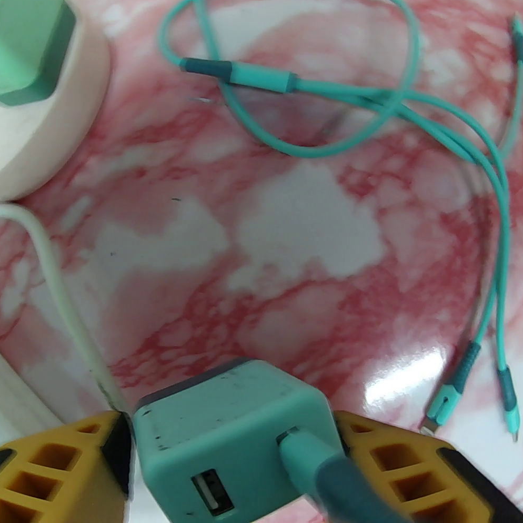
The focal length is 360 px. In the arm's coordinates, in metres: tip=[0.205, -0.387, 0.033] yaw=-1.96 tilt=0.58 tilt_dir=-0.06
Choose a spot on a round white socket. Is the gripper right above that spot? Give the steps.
Round white socket: pixel (1, 142)
Where the gripper would land: (203, 418)
Offset right in the image ≈ -0.075 m
Offset up in the image ≈ 0.088 m
Image right, in the arm's axes = (cos(yaw), sin(yaw)) = (cos(-1.96), sin(-1.96)) = (-0.379, -0.925)
Image up, in the arm's axes = (-sin(yaw), cos(yaw)) = (0.925, -0.379)
Move = offset right * image right + offset up * image up = -0.075 * (-0.379, -0.925) + 0.088 * (0.925, -0.379) = (0.110, 0.036) m
Target = tip + move = (0.205, -0.387) + (0.110, 0.036) = (0.315, -0.351) m
Distance to move = sqrt(0.110^2 + 0.036^2) = 0.116 m
Lined up (within 0.02 m)? 0.116 >= 0.02, so no
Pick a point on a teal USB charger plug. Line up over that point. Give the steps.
Teal USB charger plug: pixel (222, 436)
Where the gripper would land: (203, 418)
Offset right in the image ≈ 0.011 m
Offset up in the image ≈ 0.011 m (as if seen from straight overhead; perspective puts the point's pixel below the landing spot)
Image right, in the arm's axes = (cos(yaw), sin(yaw)) = (cos(-1.96), sin(-1.96)) = (-0.379, -0.925)
Image up, in the arm's axes = (-sin(yaw), cos(yaw)) = (0.925, -0.379)
Move = offset right * image right + offset up * image up = 0.011 * (-0.379, -0.925) + 0.011 * (0.925, -0.379) = (0.006, -0.014) m
Target = tip + move = (0.205, -0.387) + (0.006, -0.014) = (0.211, -0.401) m
Distance to move = sqrt(0.006^2 + (-0.014)^2) = 0.015 m
Lined up before the move (within 0.02 m)? 0.015 < 0.02, so yes
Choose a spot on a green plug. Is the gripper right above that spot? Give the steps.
Green plug: pixel (6, 41)
Where the gripper would land: (203, 418)
Offset right in the image ≈ -0.049 m
Offset up in the image ≈ 0.104 m
Image right, in the arm's axes = (cos(yaw), sin(yaw)) = (cos(-1.96), sin(-1.96)) = (-0.379, -0.925)
Image up, in the arm's axes = (-sin(yaw), cos(yaw)) = (0.925, -0.379)
Move = offset right * image right + offset up * image up = -0.049 * (-0.379, -0.925) + 0.104 * (0.925, -0.379) = (0.115, 0.006) m
Target = tip + move = (0.205, -0.387) + (0.115, 0.006) = (0.320, -0.381) m
Distance to move = sqrt(0.115^2 + 0.006^2) = 0.115 m
Lined up (within 0.02 m)? 0.115 >= 0.02, so no
